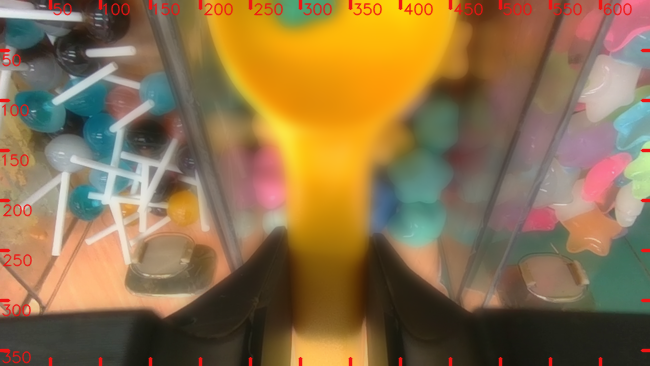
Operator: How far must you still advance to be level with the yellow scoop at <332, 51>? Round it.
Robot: 1 centimeter.
